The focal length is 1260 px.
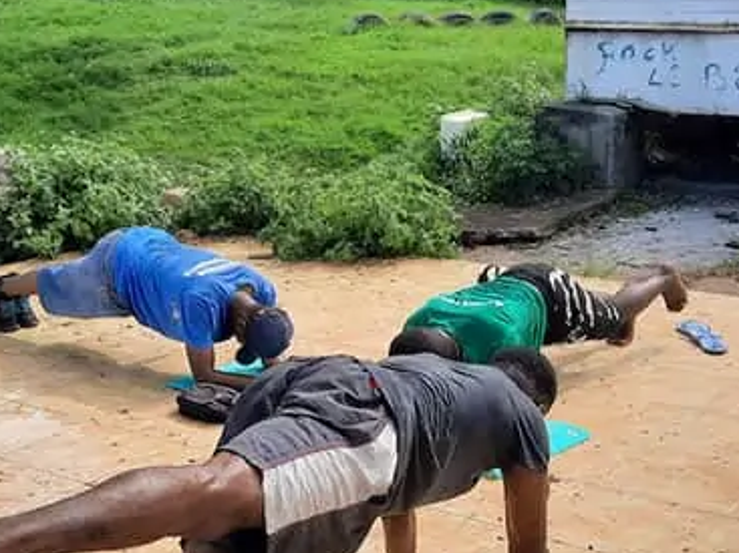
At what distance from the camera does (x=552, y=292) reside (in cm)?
568

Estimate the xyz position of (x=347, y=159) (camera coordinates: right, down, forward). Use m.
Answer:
(-0.21, -1.08, 11.82)

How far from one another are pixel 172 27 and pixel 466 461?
45.3 feet

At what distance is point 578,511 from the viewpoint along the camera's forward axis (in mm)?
4558

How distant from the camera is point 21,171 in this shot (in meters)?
9.39

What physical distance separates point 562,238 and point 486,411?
7.38 meters

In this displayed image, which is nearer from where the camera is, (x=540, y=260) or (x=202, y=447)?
(x=202, y=447)

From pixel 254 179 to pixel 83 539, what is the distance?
7814mm

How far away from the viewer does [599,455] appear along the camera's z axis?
5.14m

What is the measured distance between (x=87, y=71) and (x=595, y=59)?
19.0ft

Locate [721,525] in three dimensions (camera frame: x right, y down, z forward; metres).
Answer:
(1.25, 0.88, 4.43)

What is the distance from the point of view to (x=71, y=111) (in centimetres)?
1328

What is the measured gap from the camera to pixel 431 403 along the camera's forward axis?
2.89m

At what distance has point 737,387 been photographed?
608 cm

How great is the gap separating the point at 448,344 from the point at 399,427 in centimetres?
156

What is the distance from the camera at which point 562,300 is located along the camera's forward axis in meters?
5.73

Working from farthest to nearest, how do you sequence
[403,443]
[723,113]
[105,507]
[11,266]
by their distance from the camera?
[723,113], [11,266], [403,443], [105,507]

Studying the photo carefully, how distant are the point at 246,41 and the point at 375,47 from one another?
60.9 inches

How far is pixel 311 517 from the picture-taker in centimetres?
256

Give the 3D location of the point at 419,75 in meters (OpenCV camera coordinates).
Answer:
(0.55, -2.18, 13.93)

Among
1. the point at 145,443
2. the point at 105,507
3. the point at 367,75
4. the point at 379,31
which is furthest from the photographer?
the point at 379,31

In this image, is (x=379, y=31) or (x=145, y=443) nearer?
(x=145, y=443)
